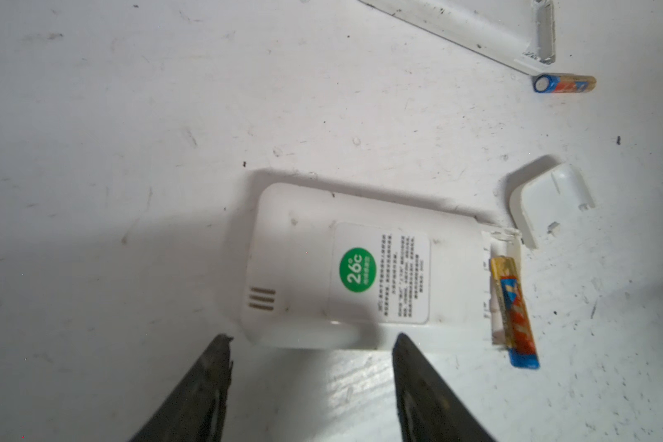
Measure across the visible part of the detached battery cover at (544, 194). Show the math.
Actual size ≈ 3.1 cm
Endpoints: (534, 177), (561, 223)
Apparent size = sqrt((561 - 534)^2 + (223 - 177)^2) = 53 px
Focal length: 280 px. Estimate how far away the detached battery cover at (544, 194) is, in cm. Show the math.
Distance from the camera = focal length * actual size / apparent size = 280 * 3.1 / 53 = 16.4 cm
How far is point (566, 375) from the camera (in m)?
0.144
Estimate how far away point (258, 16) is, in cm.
12.5
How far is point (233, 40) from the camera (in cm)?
12.0
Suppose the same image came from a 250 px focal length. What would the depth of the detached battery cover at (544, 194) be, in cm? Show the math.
Distance from the camera = focal length * actual size / apparent size = 250 * 3.1 / 53 = 14.6 cm
